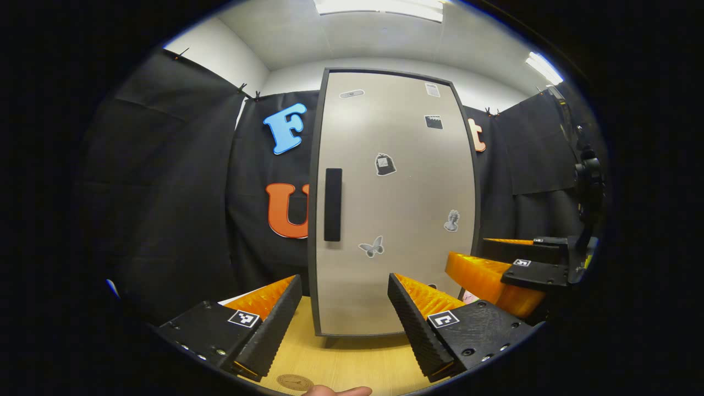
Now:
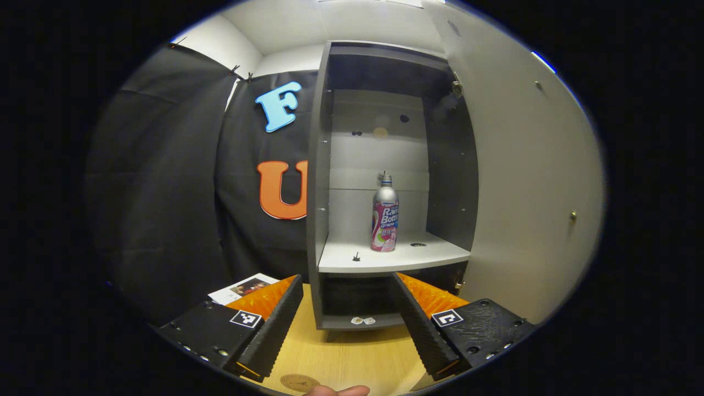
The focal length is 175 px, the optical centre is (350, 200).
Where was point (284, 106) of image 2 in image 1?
[290, 129]
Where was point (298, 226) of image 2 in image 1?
[304, 244]
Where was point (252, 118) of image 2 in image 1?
[260, 139]
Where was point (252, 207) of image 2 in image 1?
[261, 226]
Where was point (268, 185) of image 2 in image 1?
[276, 206]
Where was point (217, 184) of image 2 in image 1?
[227, 202]
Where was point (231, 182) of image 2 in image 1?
[241, 201]
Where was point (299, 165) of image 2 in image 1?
[305, 187]
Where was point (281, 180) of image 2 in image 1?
[289, 202]
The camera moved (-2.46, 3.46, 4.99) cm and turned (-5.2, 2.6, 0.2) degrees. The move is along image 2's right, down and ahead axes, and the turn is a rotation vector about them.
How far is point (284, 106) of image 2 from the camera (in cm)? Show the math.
In image 1: (290, 129)
Lens distortion: too large to triangulate
Depth ~ 72.3 cm
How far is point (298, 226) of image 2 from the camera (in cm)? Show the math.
In image 1: (304, 244)
Lens distortion: too large to triangulate
Depth ~ 77.5 cm
